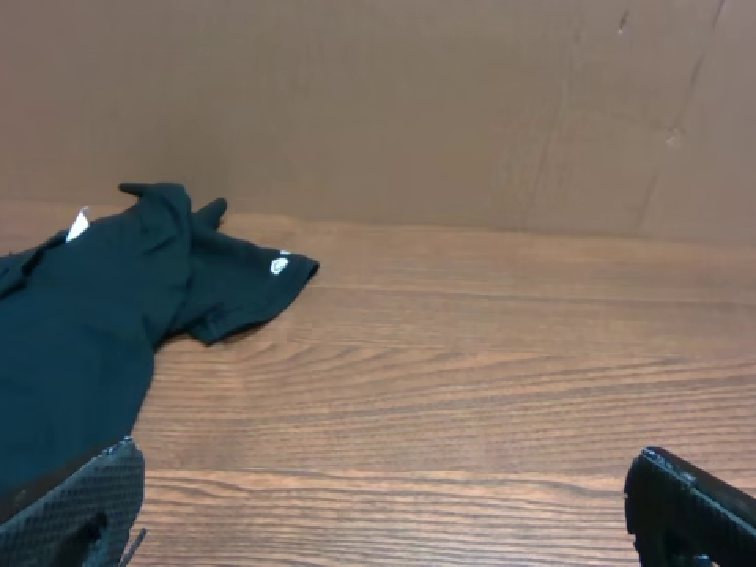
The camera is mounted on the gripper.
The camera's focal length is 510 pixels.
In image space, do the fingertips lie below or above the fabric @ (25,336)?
Below.
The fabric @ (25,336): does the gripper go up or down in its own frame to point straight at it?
Down.
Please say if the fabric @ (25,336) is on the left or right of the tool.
Left.
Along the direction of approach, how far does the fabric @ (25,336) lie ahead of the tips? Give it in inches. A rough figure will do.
About 8 in.
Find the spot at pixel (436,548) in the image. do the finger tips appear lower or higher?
Higher.
